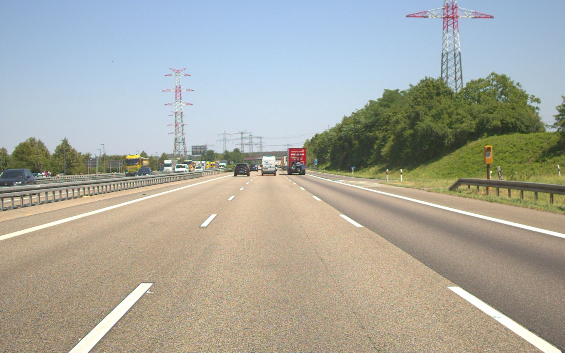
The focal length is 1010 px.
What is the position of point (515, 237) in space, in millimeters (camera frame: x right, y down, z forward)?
(4729, 1301, 20303)

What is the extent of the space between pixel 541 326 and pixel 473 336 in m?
0.91

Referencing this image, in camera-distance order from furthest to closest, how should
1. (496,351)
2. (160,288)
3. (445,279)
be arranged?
(445,279) → (160,288) → (496,351)

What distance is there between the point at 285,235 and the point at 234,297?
32.5 feet

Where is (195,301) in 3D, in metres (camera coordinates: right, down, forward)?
(-0.94, 1.41, 11.11)

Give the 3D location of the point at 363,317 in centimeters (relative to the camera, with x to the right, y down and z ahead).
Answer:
(82, 142, 999)

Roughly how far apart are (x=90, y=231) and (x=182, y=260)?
6787mm

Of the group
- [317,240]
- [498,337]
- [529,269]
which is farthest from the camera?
[317,240]

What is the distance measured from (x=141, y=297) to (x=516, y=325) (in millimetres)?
4172

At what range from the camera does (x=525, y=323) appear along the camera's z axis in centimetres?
961

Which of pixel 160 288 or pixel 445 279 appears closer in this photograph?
pixel 160 288

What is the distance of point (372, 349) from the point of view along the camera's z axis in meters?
8.27

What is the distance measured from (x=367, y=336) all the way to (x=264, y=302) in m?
2.26

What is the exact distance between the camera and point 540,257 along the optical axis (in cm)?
1624

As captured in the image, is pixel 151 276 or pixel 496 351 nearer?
pixel 496 351

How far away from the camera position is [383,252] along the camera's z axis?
17.4 meters

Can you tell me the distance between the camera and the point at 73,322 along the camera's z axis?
31.3ft

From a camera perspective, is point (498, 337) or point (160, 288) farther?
point (160, 288)

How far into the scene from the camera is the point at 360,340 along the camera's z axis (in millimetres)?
8738

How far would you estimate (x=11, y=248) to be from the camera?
1762cm

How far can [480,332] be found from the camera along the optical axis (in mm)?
9124

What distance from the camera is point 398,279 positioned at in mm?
13322

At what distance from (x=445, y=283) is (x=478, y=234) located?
876cm
